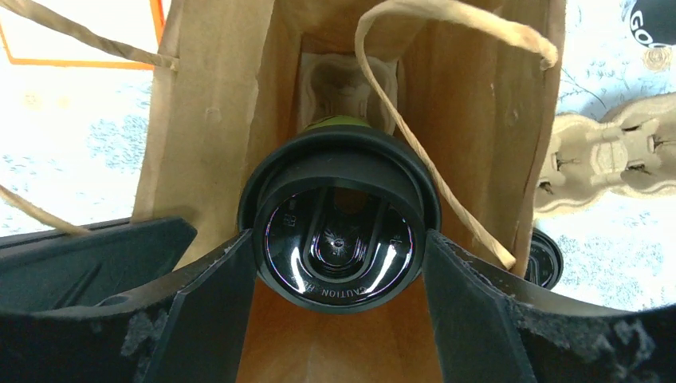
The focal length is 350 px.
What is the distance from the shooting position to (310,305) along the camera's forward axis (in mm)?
140

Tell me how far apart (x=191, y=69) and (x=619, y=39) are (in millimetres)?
491

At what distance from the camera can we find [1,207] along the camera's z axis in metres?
0.46

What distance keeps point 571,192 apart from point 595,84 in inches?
5.64

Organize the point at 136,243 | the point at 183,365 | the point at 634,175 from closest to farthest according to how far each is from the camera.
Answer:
the point at 183,365 < the point at 136,243 < the point at 634,175

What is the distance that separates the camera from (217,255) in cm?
11.0

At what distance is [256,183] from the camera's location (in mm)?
137

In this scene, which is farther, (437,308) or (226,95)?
(226,95)

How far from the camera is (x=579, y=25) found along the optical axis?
403mm

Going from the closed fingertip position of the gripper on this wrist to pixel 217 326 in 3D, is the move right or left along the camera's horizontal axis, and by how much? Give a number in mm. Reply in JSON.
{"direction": "left", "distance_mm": 35}

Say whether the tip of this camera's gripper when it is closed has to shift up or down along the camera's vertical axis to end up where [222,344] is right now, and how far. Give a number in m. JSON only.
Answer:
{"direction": "down", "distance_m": 0.027}

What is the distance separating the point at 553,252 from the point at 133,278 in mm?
422

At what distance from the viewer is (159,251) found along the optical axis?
0.14 meters

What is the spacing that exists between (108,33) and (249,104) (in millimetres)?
378

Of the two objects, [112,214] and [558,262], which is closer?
[558,262]

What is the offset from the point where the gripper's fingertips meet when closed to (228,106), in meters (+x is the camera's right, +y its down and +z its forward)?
(-0.050, -0.058, 0.004)

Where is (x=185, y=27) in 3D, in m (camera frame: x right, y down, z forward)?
(-0.059, -0.064, 0.129)

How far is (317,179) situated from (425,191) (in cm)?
4.4

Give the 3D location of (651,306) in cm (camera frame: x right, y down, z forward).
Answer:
(40.2, 14.3, 44.2)

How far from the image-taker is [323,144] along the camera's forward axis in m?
0.14

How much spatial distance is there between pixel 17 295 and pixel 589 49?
21.15 inches

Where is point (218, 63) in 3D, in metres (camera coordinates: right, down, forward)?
(-0.052, -0.056, 0.145)

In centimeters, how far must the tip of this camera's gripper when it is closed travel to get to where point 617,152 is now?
36.0

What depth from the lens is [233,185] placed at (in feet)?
0.55

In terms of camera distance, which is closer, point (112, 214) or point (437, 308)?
point (437, 308)

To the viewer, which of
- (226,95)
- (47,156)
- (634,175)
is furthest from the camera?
(47,156)

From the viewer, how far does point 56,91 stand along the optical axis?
0.44 meters
